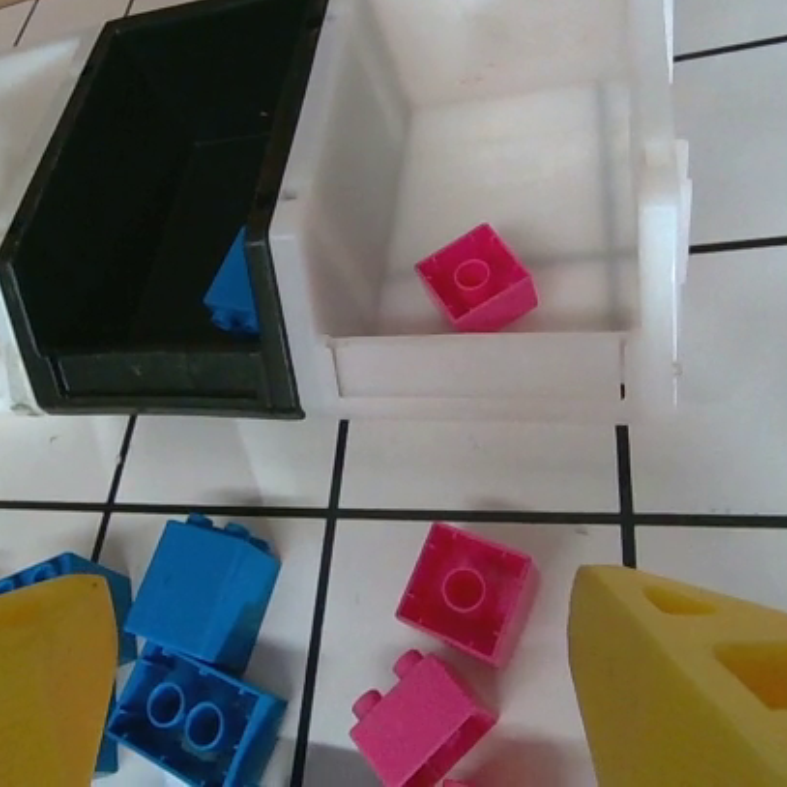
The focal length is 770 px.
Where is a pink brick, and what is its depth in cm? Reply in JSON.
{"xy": [478, 283], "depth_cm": 27.7}
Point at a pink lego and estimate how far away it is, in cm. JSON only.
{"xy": [468, 594], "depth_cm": 22.4}
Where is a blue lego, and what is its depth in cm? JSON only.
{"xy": [202, 724], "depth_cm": 23.4}
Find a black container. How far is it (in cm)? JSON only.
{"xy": [163, 159], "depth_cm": 38.2}
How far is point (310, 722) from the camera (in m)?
0.241
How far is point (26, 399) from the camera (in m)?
0.314
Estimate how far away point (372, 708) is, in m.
0.208
